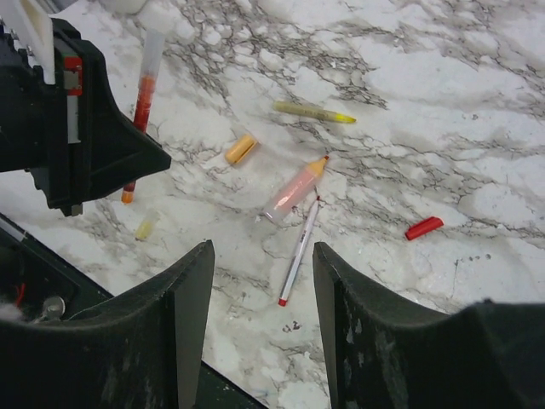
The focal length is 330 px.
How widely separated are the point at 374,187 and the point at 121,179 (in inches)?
10.97

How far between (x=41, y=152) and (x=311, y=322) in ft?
1.016

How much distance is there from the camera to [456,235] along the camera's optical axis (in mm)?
380

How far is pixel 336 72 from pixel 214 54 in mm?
170

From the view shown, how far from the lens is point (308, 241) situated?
0.398 meters

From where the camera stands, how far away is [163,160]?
27.4cm

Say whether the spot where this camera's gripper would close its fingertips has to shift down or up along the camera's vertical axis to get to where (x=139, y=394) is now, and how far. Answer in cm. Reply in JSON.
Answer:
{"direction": "down", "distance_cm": 2.2}

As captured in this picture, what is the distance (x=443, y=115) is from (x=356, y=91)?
11.0 cm

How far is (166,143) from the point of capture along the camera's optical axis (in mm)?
442

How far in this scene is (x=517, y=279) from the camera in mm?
364

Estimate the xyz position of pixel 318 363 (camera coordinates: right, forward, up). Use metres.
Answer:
(0.049, 0.374, -0.176)

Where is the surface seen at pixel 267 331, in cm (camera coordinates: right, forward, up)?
(-0.8, 38.7, -14.4)

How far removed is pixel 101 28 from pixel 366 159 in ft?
1.406

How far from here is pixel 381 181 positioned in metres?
0.400

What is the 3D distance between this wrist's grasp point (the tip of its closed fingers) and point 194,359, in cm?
5.3

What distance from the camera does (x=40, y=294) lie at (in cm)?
42.0

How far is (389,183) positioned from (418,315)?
0.351 metres

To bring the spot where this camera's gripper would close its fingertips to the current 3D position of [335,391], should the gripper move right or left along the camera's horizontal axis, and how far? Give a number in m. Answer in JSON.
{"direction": "right", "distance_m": 0.024}

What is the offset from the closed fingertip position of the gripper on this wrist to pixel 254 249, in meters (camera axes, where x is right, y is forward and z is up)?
(-0.019, 0.255, -0.032)

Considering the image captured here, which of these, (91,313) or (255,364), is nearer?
(91,313)

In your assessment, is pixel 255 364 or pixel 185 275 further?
pixel 255 364

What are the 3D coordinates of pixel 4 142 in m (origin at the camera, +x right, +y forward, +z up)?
(-0.137, 0.167, 0.032)

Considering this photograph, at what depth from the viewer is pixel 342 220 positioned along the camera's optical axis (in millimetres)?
398

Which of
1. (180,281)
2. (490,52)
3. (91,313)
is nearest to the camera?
(91,313)

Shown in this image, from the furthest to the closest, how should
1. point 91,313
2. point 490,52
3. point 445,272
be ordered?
point 490,52 > point 445,272 > point 91,313

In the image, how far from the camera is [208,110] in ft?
1.455
